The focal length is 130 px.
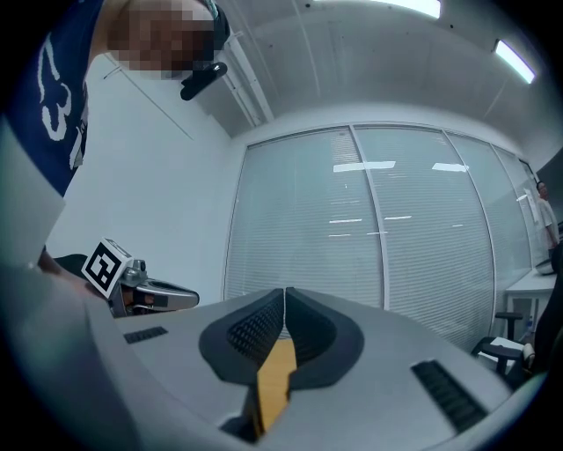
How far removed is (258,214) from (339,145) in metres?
0.888

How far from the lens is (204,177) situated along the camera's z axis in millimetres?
1107

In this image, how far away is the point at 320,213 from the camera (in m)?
0.870

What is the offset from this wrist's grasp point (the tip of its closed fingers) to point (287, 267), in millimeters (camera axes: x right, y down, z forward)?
(32, 228, 729)

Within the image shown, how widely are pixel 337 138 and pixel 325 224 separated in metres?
0.796

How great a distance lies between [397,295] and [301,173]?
41.31 inches

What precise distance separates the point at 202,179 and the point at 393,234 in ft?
5.092

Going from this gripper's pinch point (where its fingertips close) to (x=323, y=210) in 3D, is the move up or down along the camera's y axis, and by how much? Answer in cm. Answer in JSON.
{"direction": "up", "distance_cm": 14.0}

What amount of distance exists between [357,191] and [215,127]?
5.201 ft

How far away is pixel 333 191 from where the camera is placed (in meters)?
0.885

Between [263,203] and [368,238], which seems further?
[263,203]

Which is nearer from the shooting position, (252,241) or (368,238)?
(368,238)

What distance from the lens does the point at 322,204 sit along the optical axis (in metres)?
0.884

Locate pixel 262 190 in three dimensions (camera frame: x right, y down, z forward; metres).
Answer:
(-0.172, -0.274, 1.075)

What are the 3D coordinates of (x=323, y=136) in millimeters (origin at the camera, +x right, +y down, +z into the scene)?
(365, -803, 1063)

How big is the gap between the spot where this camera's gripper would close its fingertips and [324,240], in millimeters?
757

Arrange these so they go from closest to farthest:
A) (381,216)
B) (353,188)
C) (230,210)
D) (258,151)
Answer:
(381,216) → (353,188) → (230,210) → (258,151)

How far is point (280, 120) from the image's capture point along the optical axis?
129.9cm

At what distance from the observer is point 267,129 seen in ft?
4.284

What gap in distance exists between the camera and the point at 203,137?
1073 mm

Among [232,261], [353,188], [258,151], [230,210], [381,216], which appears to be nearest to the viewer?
[381,216]

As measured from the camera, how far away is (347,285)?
694 mm

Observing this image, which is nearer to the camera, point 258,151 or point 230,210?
point 230,210

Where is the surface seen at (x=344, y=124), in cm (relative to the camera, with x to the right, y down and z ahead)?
(56.7, -92.3, 100.6)

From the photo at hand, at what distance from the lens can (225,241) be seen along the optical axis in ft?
3.314

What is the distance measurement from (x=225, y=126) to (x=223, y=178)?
77.0cm

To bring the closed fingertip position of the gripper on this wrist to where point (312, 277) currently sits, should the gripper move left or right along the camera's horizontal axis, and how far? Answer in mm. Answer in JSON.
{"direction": "right", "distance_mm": 186}
